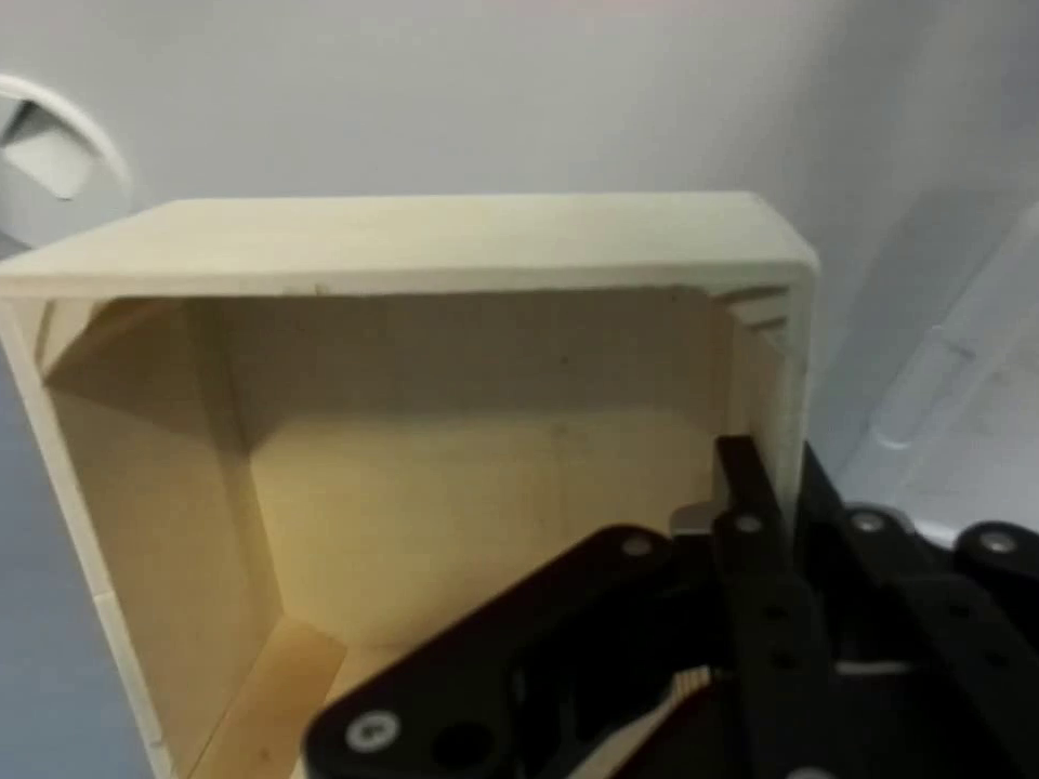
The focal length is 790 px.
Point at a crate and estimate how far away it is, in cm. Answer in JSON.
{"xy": [363, 391], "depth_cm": 20.2}
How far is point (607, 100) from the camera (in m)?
0.297
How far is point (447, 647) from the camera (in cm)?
9.7
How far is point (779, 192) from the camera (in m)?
0.312
